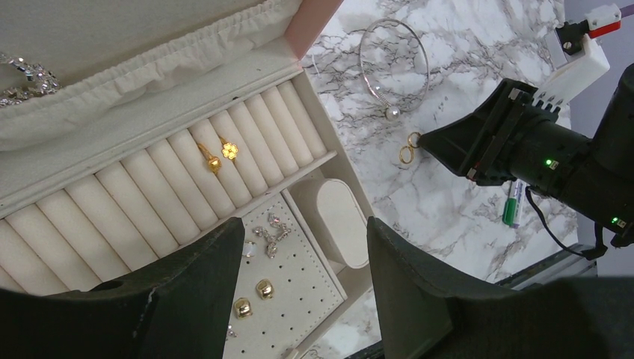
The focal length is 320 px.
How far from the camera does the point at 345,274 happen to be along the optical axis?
0.25 metres

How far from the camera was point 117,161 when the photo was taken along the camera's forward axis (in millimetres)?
175

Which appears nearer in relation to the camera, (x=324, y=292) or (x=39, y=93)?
(x=39, y=93)

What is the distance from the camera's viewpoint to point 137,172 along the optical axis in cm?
17.9

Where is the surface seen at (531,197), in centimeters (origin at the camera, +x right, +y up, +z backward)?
(34.2, -2.3, -52.0)

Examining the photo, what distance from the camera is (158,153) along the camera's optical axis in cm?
18.5

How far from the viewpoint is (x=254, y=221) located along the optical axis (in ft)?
0.68

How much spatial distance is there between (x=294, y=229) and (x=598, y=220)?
23.3cm

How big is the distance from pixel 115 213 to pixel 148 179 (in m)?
0.03

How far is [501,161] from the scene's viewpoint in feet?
0.98

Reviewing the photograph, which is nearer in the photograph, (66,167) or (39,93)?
(39,93)

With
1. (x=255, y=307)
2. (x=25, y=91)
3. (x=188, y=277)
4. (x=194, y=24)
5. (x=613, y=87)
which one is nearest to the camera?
(x=188, y=277)

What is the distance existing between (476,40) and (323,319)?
43.9cm

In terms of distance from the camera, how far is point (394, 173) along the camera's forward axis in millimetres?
374

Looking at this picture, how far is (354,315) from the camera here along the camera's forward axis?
34.4 centimetres

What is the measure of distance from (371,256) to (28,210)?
0.538 ft

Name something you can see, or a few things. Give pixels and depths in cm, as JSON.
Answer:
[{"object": "pink box", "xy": [312, 25], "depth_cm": 18.9}]

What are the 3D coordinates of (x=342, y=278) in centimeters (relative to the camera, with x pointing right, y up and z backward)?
(1.7, -7.3, -24.7)
